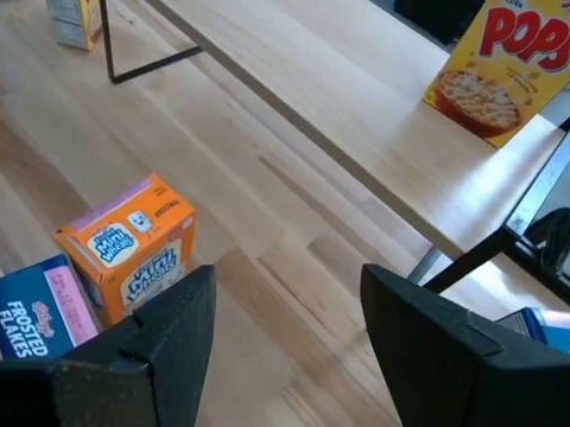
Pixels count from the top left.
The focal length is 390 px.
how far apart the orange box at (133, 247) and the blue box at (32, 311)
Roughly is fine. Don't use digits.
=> Six centimetres.
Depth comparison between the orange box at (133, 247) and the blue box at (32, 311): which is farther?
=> The orange box.
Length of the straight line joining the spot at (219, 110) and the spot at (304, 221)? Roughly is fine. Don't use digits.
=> Eighteen centimetres.
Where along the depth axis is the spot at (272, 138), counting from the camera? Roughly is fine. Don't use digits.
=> Forty-seven centimetres.
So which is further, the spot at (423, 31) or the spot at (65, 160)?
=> The spot at (423, 31).
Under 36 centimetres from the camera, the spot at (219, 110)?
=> No.
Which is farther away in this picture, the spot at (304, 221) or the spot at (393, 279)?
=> The spot at (304, 221).
